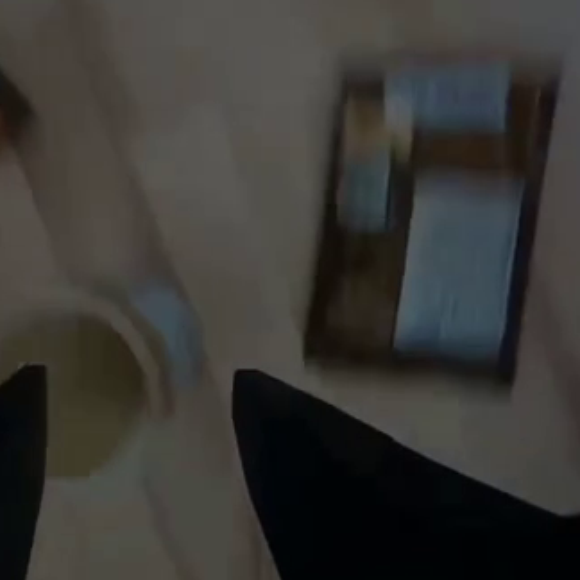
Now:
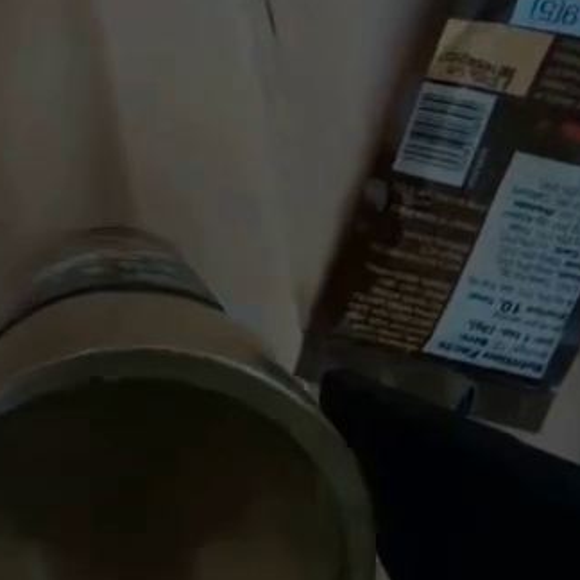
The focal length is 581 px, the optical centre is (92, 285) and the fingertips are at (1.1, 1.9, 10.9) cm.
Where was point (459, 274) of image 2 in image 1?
[400, 277]
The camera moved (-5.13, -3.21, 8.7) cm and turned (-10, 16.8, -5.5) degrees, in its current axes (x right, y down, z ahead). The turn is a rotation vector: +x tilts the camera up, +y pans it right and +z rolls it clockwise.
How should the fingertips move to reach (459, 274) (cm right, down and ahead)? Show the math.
In image 1: (400, 277)
Lens distortion: small
Without the rotation = (400, 277) rotated by (10, -16.8, 5.5) degrees = (213, 199)
Disparity in x = 213 - 459 = -246 px
Pixels from centre = 213 - 92 = 121 px
Depth = (focal length * move right - pixels from centre * move ahead) / disparity = (581 * (-5.13) - 121 * 8.7) / (-246) = (-2980.53 - 1052.7) / (-246) = -4033.23 / (-246) = 16.4 cm
Right of the camera = (x - centre x) * depth / focal length = (459 - 92) * 16.4 / 581 = 10.4 cm
Down from the camera = (y - centre y) * depth / focal length = (274 - 285) * 16.4 / 581 = -0.3 cm
From the fingertips = (right, down, depth) - fingertips = (10.4, -0.3, 16.4) - (1.1, 1.9, 10.9) = (9.3, -2.2, 5.5) cm
If I closed now, would that point be between the fingertips? no
